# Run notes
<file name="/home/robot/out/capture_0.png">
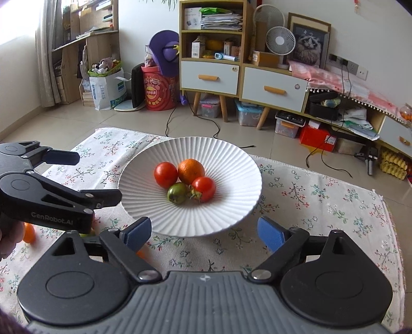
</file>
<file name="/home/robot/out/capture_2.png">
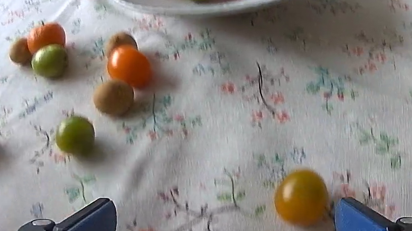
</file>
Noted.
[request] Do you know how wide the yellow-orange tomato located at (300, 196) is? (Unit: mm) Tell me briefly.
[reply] 29 mm
